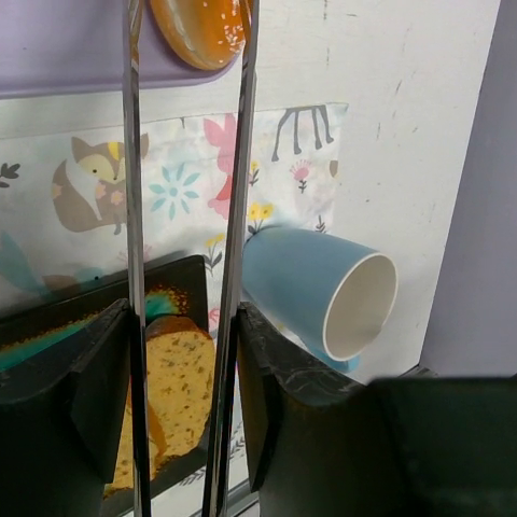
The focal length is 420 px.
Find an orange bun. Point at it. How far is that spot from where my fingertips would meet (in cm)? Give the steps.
Where the fingertips would meet: at (184, 310), depth ≈ 14.9 cm
Orange bun: at (197, 22), depth ≈ 22.3 cm
Forward = object depth − fingertip depth = 22.3 − 14.9 = 7.4 cm
Right of the fingertips ≈ 0.4 cm
Down from the fingertips ≈ -14.4 cm
Distance = √(forward² + right² + down²) = √(7.4² + 0.4² + (-14.4)²) = 16.2 cm
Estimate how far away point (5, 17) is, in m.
0.204
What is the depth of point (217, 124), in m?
0.294
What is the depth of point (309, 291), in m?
0.285
